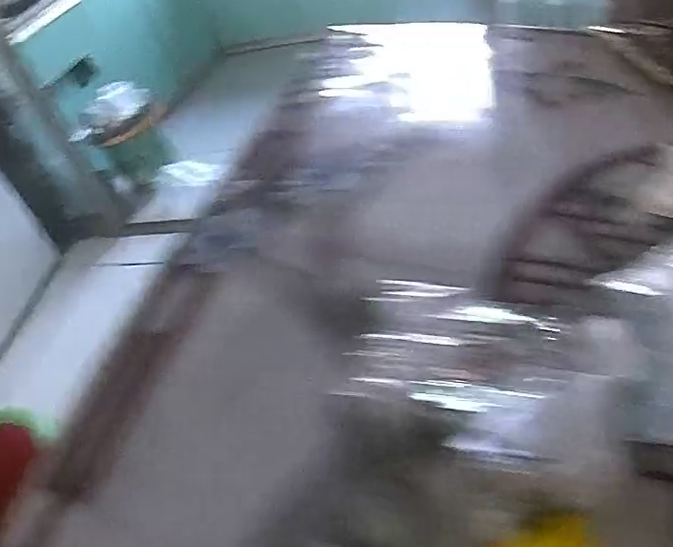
So is point (616,516) further from the camera than 53 cm, would you say?
No
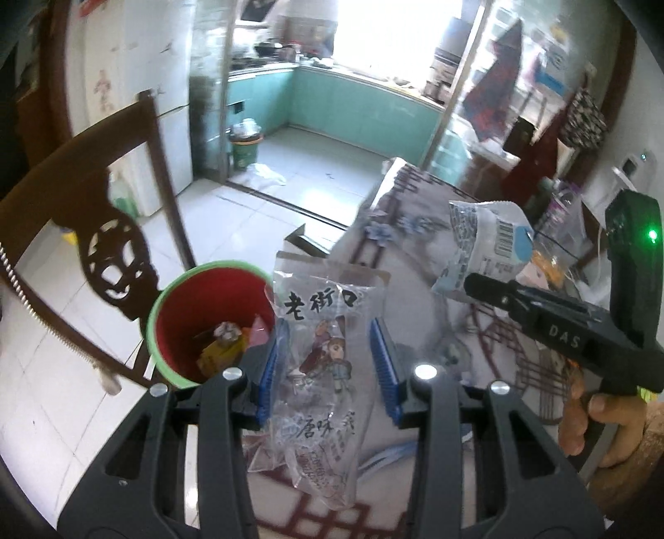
So is point (186,173) further from the camera than 80 cm, would you say?
Yes
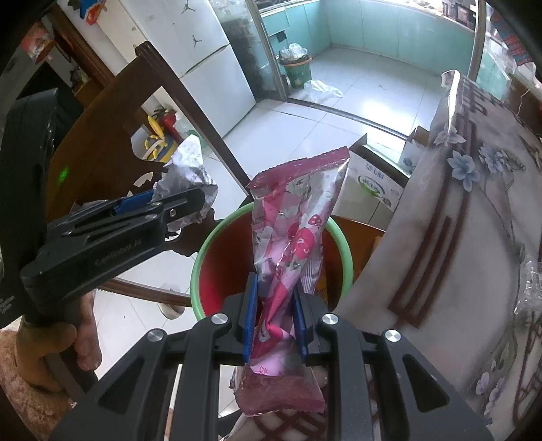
So is point (305,358) further from the camera than 5 cm, would you say?
Yes
